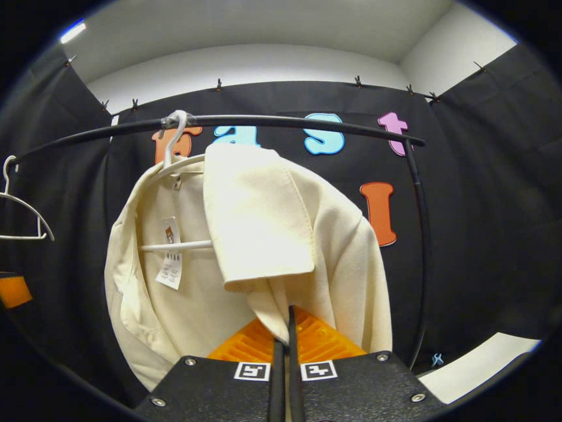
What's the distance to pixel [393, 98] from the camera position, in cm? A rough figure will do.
102 cm
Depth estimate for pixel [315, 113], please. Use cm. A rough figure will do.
98 cm
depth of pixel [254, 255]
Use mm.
128 mm
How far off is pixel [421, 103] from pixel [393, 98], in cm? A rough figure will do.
27 cm
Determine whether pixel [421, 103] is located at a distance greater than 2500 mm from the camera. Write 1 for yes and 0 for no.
0
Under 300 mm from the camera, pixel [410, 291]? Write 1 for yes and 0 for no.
0
